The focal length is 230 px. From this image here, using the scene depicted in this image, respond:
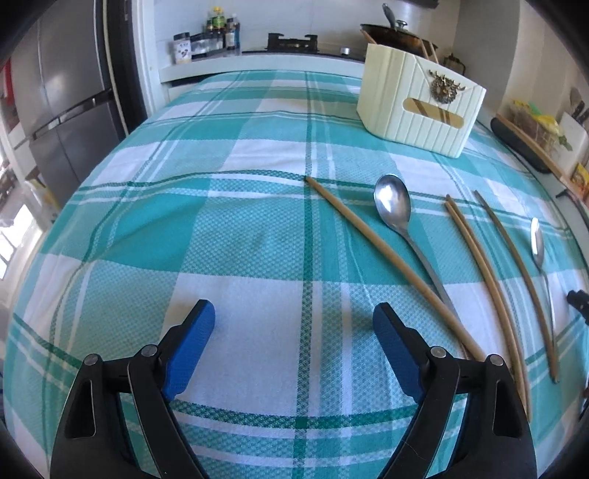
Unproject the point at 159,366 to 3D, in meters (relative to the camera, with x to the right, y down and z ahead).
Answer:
(-0.048, 0.044, 0.063)

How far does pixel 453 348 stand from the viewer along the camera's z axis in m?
0.10

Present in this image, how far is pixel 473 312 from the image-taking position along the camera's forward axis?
0.12 meters

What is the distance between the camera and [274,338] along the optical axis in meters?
0.11

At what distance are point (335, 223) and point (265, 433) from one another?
0.14 meters

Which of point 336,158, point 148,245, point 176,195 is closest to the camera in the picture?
point 148,245

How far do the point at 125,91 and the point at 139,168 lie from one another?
55.9cm

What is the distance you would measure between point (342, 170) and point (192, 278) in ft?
0.51

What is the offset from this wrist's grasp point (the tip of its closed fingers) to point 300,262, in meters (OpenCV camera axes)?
(0.005, -0.024, 0.007)

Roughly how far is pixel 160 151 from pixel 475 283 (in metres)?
0.33

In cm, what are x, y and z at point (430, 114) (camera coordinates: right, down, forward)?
(17.3, -16.2, 21.1)

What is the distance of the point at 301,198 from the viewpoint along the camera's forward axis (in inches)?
6.78

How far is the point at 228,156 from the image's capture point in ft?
0.68

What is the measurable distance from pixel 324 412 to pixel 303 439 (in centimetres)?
1.8

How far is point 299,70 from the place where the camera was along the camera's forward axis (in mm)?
488

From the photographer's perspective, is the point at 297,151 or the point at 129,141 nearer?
the point at 297,151

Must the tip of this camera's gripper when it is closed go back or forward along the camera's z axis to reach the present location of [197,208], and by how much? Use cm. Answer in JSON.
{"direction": "forward", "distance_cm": 2.9}

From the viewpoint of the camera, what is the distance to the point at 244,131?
242 mm

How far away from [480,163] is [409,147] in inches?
6.62

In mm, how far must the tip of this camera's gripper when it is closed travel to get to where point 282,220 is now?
58

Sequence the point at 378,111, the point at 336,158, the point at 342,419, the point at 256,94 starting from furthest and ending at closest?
1. the point at 256,94
2. the point at 378,111
3. the point at 336,158
4. the point at 342,419

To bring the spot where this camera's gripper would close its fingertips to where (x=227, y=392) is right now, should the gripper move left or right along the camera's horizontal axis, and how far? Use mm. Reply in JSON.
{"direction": "left", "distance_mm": 31}

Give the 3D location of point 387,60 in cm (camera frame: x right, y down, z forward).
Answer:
(10.8, -21.0, 17.9)

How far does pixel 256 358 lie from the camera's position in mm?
101

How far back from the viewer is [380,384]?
0.306 feet

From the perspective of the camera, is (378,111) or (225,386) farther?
(378,111)
